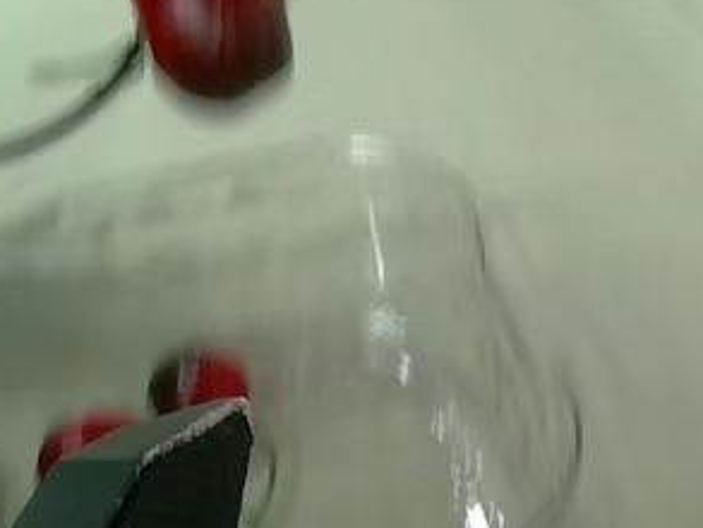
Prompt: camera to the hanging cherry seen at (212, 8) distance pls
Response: Close to 162 millimeters.

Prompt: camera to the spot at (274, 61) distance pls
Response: Close to 170 millimeters.

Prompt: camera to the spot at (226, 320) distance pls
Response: Close to 341 millimeters.

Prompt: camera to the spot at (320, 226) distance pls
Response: Close to 369 millimeters.

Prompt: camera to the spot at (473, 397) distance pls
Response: Close to 304 millimeters.

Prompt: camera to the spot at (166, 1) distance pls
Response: Close to 163 millimeters.

